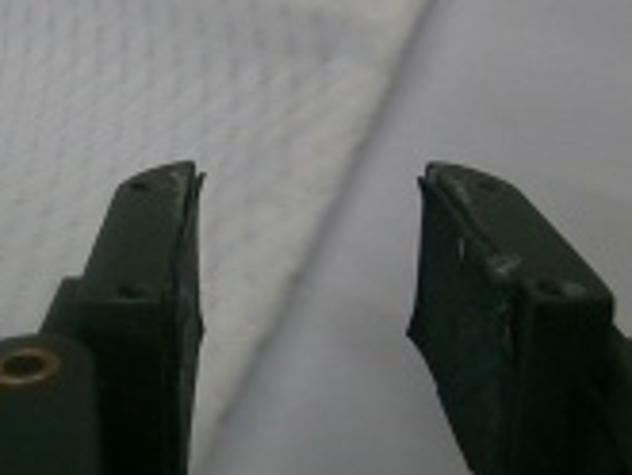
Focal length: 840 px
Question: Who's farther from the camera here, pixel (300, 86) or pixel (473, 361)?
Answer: pixel (300, 86)

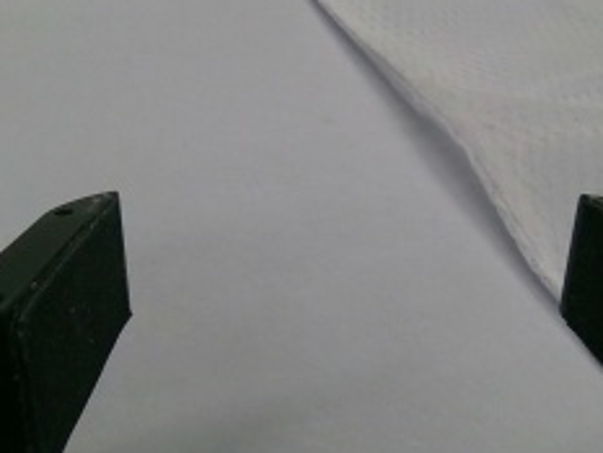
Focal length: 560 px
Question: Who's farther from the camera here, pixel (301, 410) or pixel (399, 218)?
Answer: pixel (399, 218)

